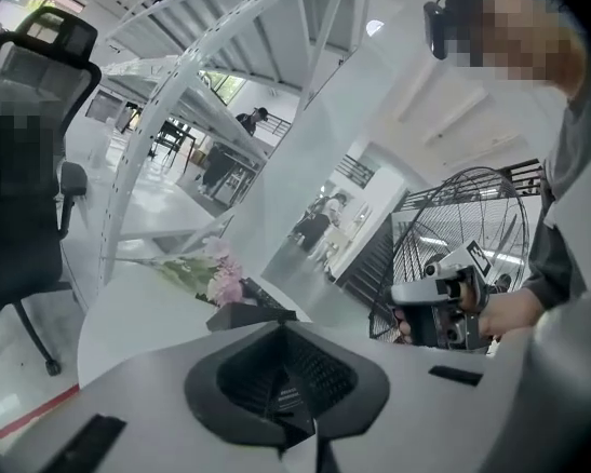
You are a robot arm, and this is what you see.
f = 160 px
370 millimetres: is the point at column 414, row 340 farther than that from the camera? True or false?
Answer: False.
For the log: distance between the point at column 257, row 297 and the point at column 192, row 300? A rough figure will do. Don't use digits.
Answer: One hundred fifty-two millimetres.
How far does the point at column 246, row 211 lie from the point of view of this shot? A rough figure will do. Don't use digits.
Answer: Six hundred forty millimetres.
Which is the far one, the point at column 218, row 259 or the point at column 334, row 136?
Answer: The point at column 334, row 136.
Which object has the greater depth, the point at column 257, row 297 or the point at column 192, row 300?
Answer: The point at column 257, row 297.
Estimate how far the point at column 220, row 246 lies from the point at column 414, row 340 in the physical scene. A rough figure will do. Don't use digits.
Answer: Three hundred twenty-nine millimetres.
What distance is there between the point at column 246, row 211 and the point at column 218, row 259? A rough figure will do. Don't use digits.
Answer: Four hundred twelve millimetres.
